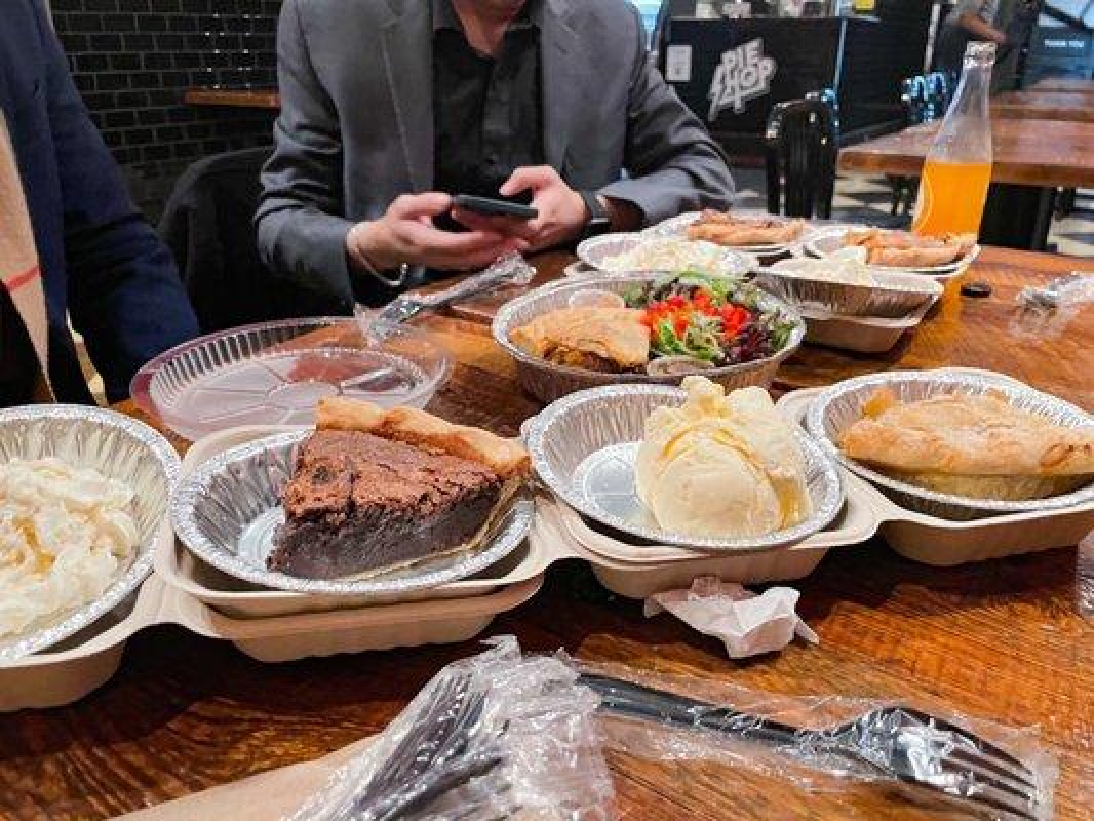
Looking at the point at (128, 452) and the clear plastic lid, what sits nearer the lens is the point at (128, 452).
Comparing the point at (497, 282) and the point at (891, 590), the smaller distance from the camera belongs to the point at (891, 590).
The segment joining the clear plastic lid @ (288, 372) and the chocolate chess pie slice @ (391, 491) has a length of 24.3 cm.
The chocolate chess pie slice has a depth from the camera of 46.7 cm.
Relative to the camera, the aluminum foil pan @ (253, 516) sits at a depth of 51.0 cm.
